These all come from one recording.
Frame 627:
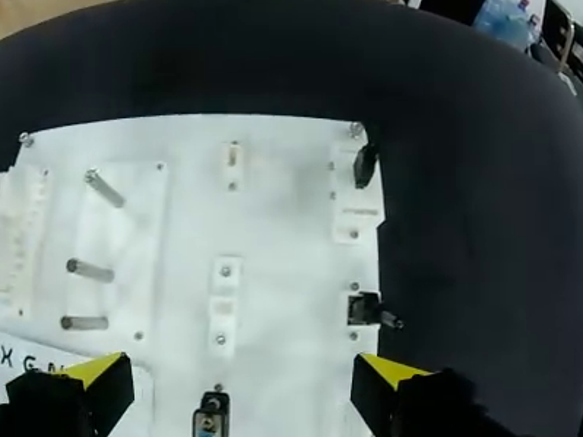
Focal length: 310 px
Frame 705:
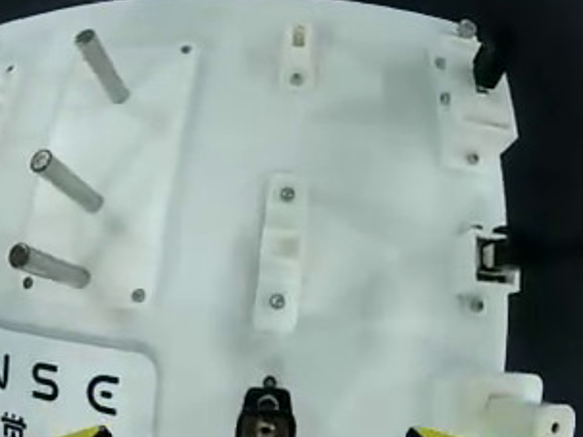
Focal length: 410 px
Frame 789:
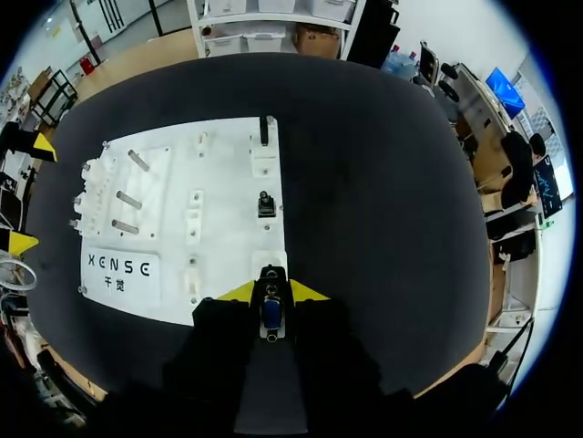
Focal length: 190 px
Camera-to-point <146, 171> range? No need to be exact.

20 cm

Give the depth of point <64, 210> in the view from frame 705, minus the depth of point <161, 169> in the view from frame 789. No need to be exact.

-5 cm

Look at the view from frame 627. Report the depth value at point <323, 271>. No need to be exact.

19 cm

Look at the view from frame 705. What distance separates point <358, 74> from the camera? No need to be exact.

18 cm

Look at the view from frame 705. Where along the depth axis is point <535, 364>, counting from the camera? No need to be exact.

15 cm

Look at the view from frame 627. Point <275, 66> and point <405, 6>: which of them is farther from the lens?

Point <405, 6>

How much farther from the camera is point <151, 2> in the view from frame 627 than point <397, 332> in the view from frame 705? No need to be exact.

13 cm

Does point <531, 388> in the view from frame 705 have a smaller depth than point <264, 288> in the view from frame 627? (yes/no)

Yes

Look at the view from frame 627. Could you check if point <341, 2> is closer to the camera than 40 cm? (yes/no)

Yes

